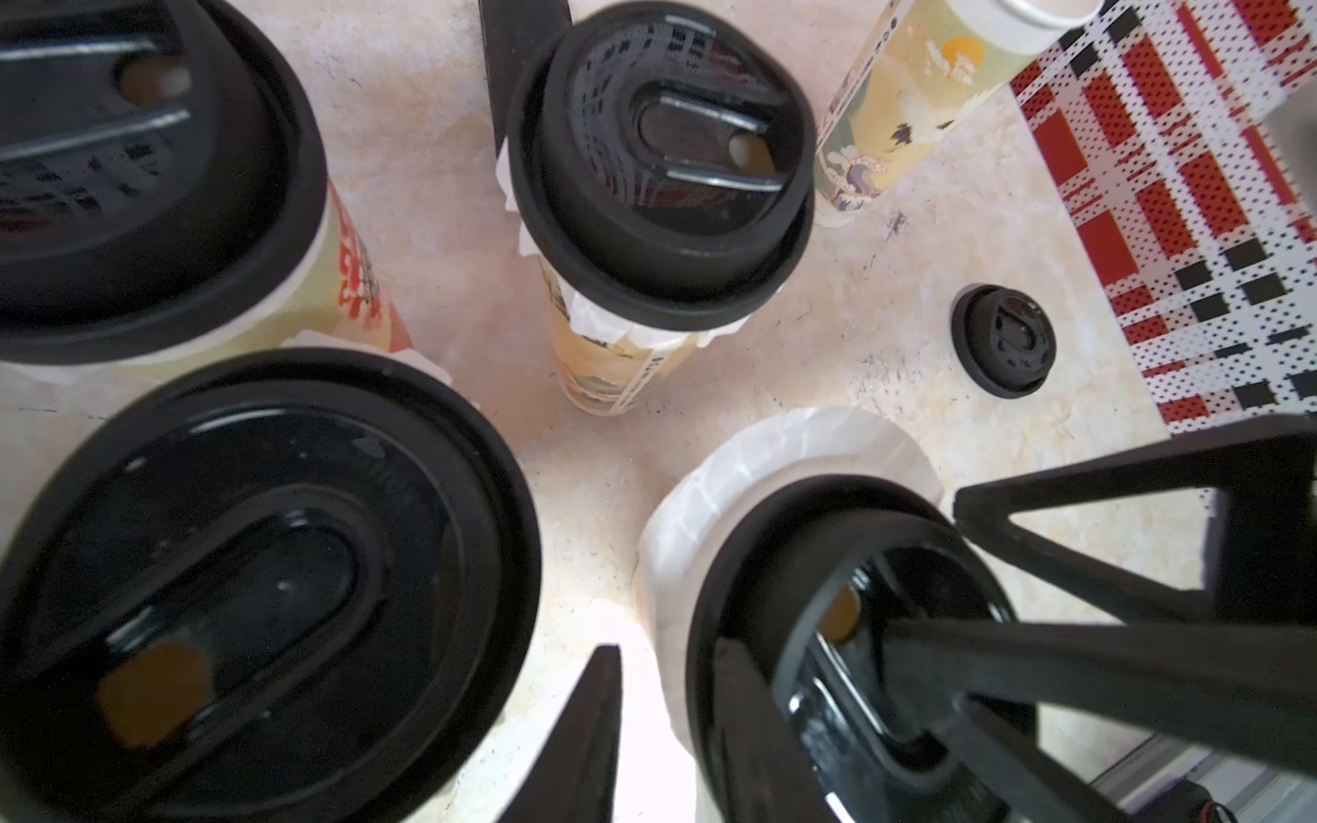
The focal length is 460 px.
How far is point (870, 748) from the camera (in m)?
0.10
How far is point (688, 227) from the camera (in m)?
0.11
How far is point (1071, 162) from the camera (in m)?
0.50
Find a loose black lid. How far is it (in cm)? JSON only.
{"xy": [1002, 340], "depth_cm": 35.8}
